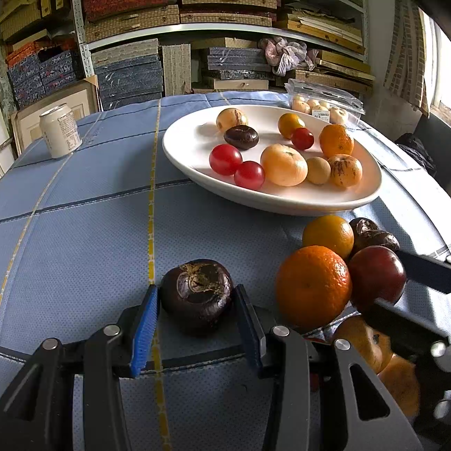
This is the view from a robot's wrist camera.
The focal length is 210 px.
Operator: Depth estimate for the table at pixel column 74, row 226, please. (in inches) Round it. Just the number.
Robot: 7
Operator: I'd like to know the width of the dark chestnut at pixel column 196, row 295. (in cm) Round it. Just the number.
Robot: 4
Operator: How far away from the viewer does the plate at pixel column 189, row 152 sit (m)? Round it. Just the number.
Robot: 0.23
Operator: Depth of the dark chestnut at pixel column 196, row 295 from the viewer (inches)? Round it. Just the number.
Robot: 4
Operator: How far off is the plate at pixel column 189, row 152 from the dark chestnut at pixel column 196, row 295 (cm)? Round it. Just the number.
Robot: 17
